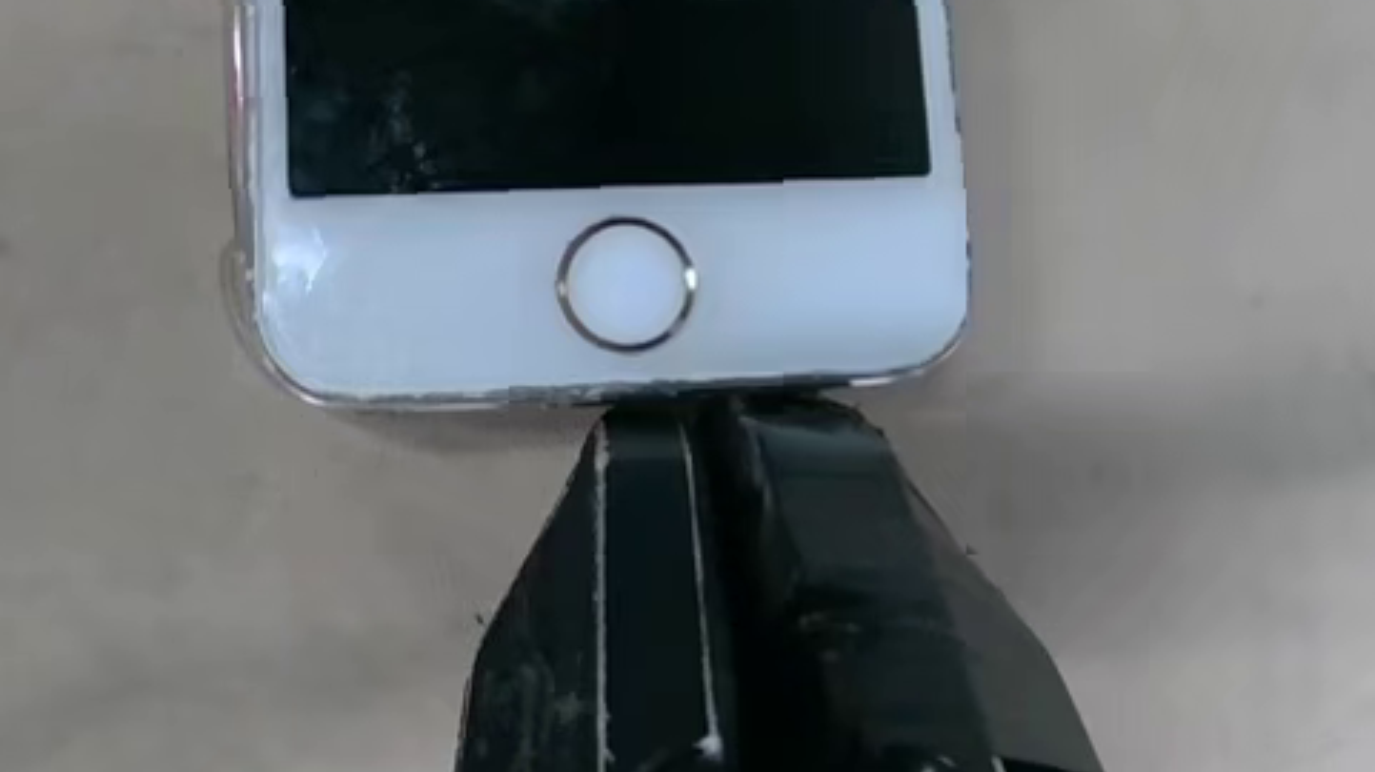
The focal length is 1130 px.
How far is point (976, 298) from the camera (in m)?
0.105
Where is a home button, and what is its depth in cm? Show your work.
Pixel: (627, 284)
Opposite edges: (578, 236), (675, 333)
Span in pixels = √((675 − 578)² + (333 − 236)²) = 137 px
Real span ≈ 1.1 cm
Distance from the camera = focal length × real span ÷ span in pixels = 1130 × 1.1 ÷ 137 = 9.1 cm
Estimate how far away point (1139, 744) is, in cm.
10.6
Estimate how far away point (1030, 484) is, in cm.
10.5
